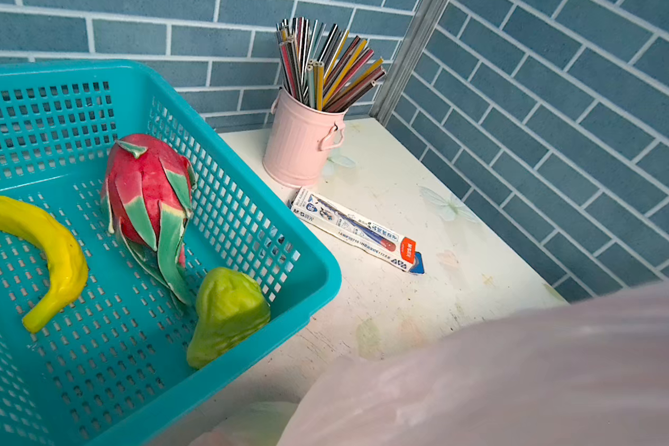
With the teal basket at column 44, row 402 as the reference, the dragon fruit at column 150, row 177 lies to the right in the picture.
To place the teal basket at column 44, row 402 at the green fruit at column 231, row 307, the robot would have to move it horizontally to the right in the image.
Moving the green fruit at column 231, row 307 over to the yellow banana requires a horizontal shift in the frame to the left.
